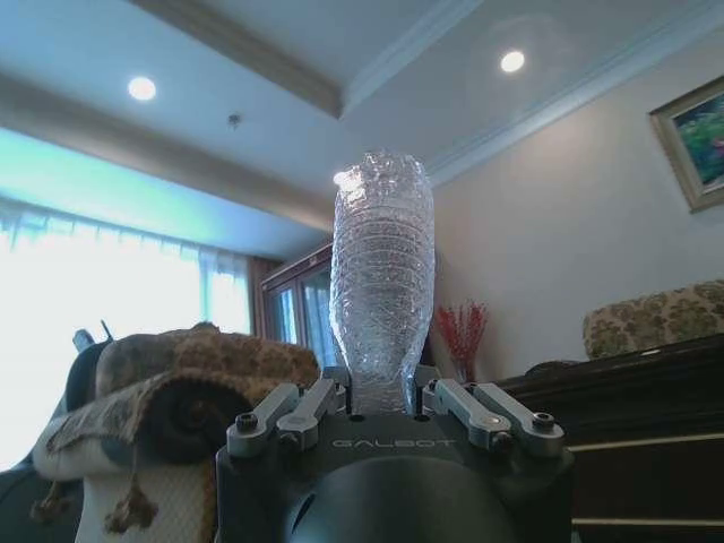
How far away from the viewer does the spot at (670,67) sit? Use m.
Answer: 2.55
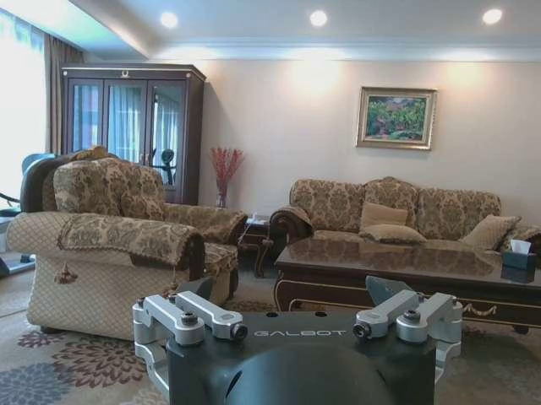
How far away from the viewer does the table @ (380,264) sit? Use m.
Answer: 1.77
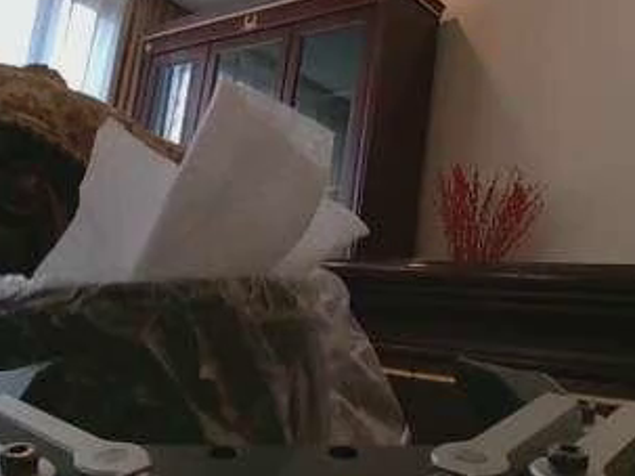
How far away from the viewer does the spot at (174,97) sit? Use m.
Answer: 4.10
